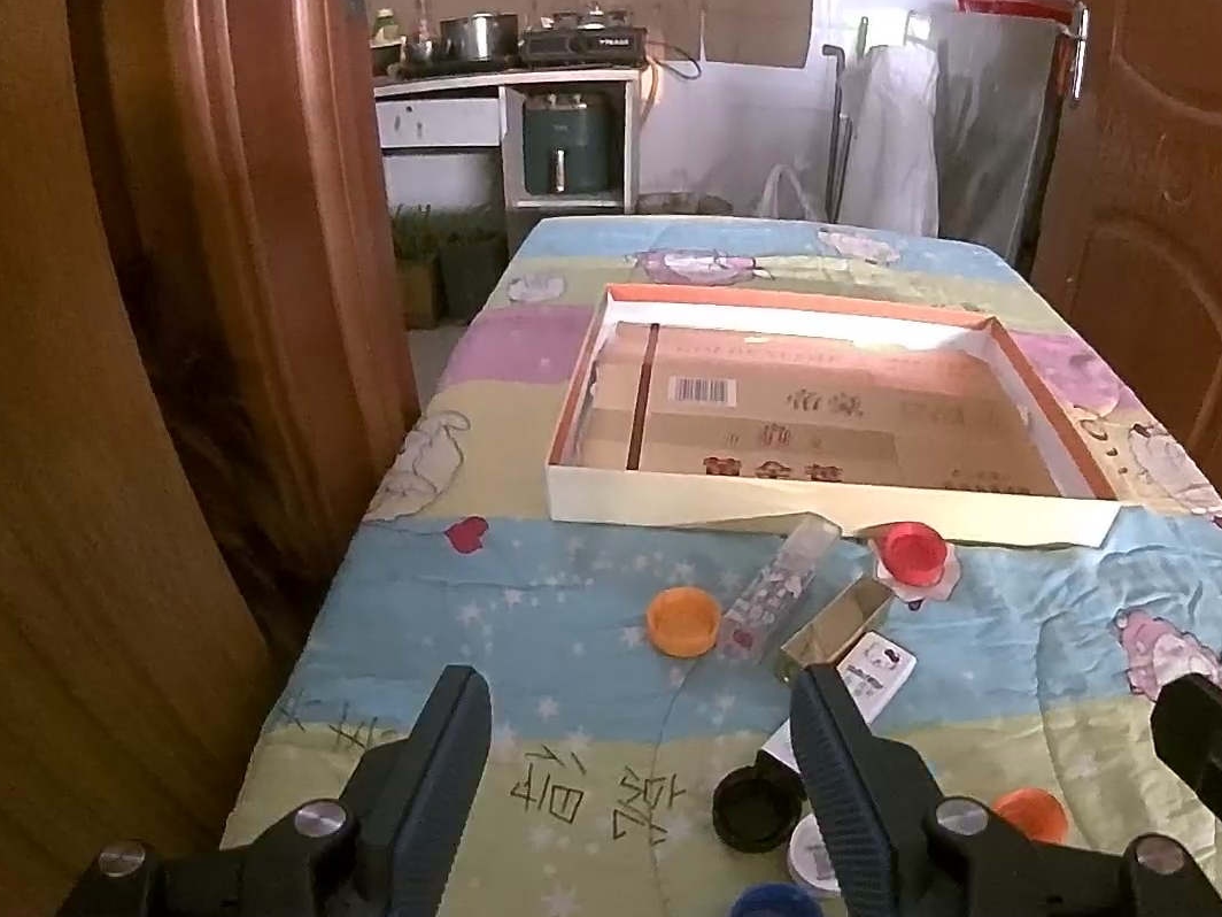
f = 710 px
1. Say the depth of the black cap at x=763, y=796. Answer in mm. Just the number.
222
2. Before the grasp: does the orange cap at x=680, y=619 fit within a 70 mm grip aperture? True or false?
True.
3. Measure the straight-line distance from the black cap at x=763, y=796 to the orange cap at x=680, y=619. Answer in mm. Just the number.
85
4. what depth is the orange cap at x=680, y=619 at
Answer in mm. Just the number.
284
